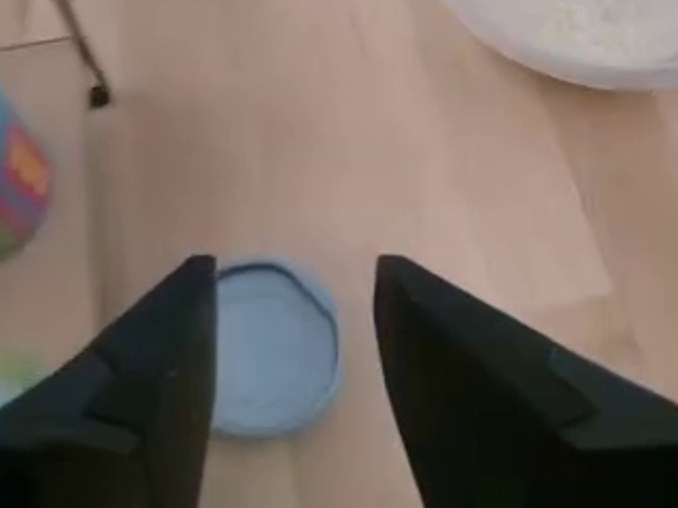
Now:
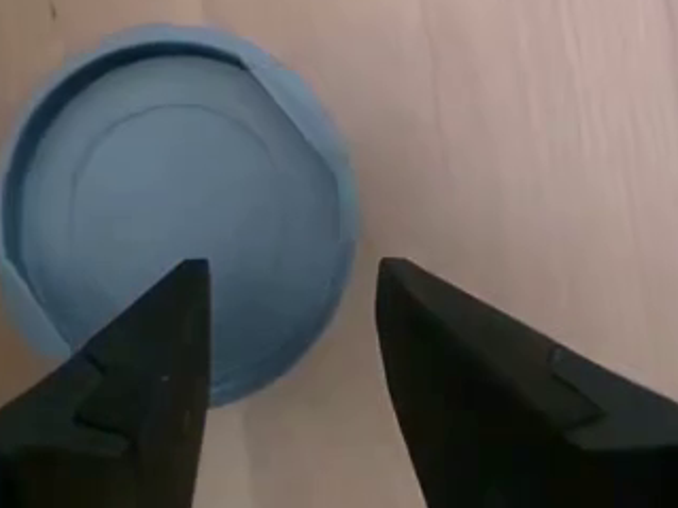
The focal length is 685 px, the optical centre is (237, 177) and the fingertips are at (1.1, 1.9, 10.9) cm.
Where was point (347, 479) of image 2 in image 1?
[358, 499]
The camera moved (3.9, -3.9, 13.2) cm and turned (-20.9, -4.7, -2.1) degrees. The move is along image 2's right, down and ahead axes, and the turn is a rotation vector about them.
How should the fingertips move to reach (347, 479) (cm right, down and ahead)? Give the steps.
In image 1: (358, 499)
Lens distortion: small
With the camera's turn undone = (358, 499) rotated by (20.9, 4.7, 2.1) degrees = (396, 236)
Disparity in y = 236 − 479 = -243 px
Pixels from centre = 236 − 177 = 59 px
Depth = (focal length × move down − pixels from centre × move ahead) / disparity = (685 × (-3.9) − 59 × 13.2) / (-243) = (-2671.5 − 778.8) / (-243) = -3450.3 / (-243) = 14.2 cm
Right of the camera = (x − centre x) × depth / focal length = (347 − 237) × 14.2 / 685 = 2.3 cm
Down from the camera = (y − centre y) × depth / focal length = (479 − 177) × 14.2 / 685 = 6.3 cm
From the fingertips = (right, down, depth) − fingertips = (2.3, 6.3, 14.2) − (1.1, 1.9, 10.9) = (1.2, 4.4, 3.3) cm
Between the fingers? no
